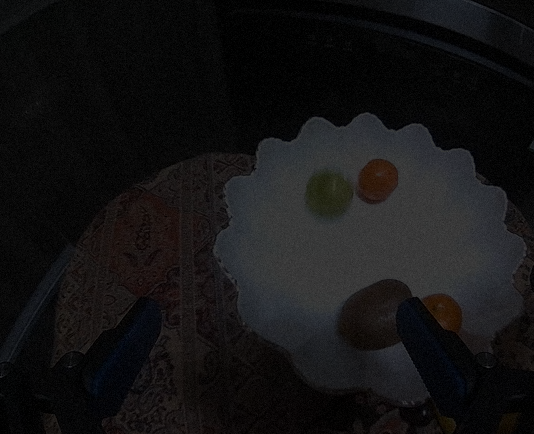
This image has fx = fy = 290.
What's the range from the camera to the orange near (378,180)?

Roughly 27.6 cm.

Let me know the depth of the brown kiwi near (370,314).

19.4 cm from the camera.

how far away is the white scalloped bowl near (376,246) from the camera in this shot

Roughly 28.2 cm from the viewpoint.

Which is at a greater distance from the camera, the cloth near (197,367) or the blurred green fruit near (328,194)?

I'd go with the blurred green fruit.

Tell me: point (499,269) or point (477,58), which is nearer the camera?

Going with point (499,269).

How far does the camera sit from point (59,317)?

About 25.5 cm from the camera.

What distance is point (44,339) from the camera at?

It's about 34.6 cm away.

